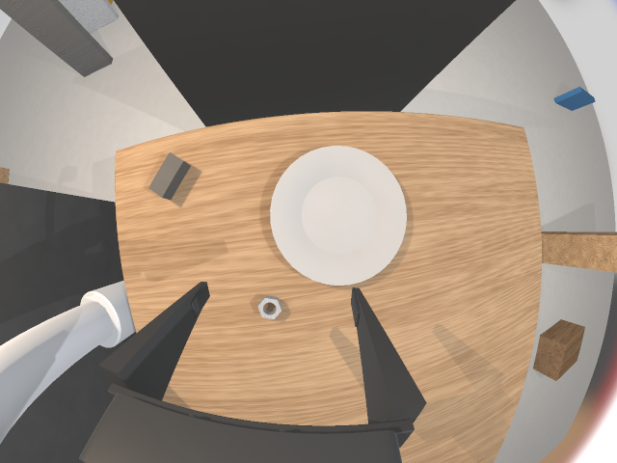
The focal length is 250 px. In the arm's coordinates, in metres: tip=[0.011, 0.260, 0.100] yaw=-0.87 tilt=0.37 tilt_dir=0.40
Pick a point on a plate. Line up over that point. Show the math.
Plate: at (338, 215)
Where the gripper would land: (280, 266)
Gap right in the picture ~ 0.070 m
Gap up in the picture ~ 0.064 m
Picture right, in the arm's axes = (cos(yaw), sin(yaw)) = (cos(-0.87), sin(-0.87)) = (0.645, -0.764)
Picture up, in the arm's axes = (-sin(yaw), cos(yaw)) = (0.764, 0.645)
Move = gap right * picture right + gap up * picture up = 0.070 * (0.645, -0.764) + 0.064 * (0.764, 0.645) = (0.094, -0.012) m
Target = tip + move = (0.011, 0.260) + (0.094, -0.012) = (0.105, 0.248) m
Distance to move = sqrt(0.094**2 + (-0.012)**2) = 0.095 m
Lined up before moving (within 0.02 m)? 0.095 >= 0.02, so no
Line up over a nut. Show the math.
Nut: at (267, 313)
Where the gripper would land: (280, 266)
Gap right in the picture ~ -0.016 m
Gap up in the picture ~ -0.058 m
Picture right, in the arm's axes = (cos(yaw), sin(yaw)) = (cos(-0.87), sin(-0.87)) = (0.645, -0.764)
Picture up, in the arm's axes = (-sin(yaw), cos(yaw)) = (0.764, 0.645)
Move = gap right * picture right + gap up * picture up = -0.016 * (0.645, -0.764) + (-0.058) * (0.764, 0.645) = (-0.055, -0.025) m
Target = tip + move = (0.011, 0.260) + (-0.055, -0.025) = (-0.044, 0.235) m
Distance to move = sqrt((-0.055)**2 + (-0.025)**2) = 0.060 m
Lined up before moving (within 0.02 m)? 0.060 >= 0.02, so no
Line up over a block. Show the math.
Block: at (169, 177)
Where the gripper would land: (280, 266)
Gap right in the picture ~ -0.140 m
Gap up in the picture ~ 0.106 m
Picture right, in the arm's axes = (cos(yaw), sin(yaw)) = (cos(-0.87), sin(-0.87)) = (0.645, -0.764)
Picture up, in the arm's axes = (-sin(yaw), cos(yaw)) = (0.764, 0.645)
Move = gap right * picture right + gap up * picture up = -0.140 * (0.645, -0.764) + 0.106 * (0.764, 0.645) = (-0.009, 0.175) m
Target = tip + move = (0.011, 0.260) + (-0.009, 0.175) = (0.002, 0.435) m
Distance to move = sqrt((-0.009)**2 + 0.175**2) = 0.175 m
Lined up before moving (within 0.02 m)? 0.175 >= 0.02, so no
